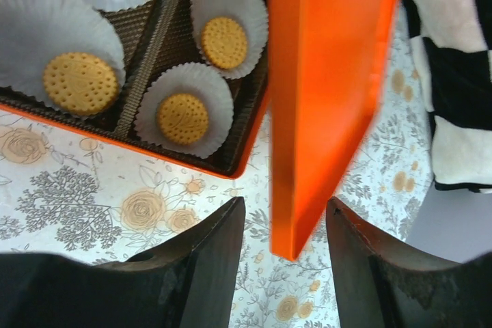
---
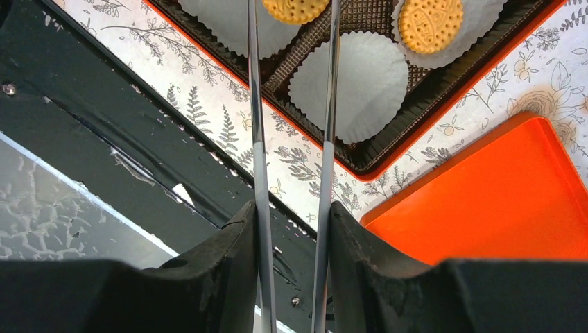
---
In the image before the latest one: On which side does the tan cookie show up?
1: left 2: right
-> 1
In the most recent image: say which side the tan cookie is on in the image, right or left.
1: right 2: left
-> 1
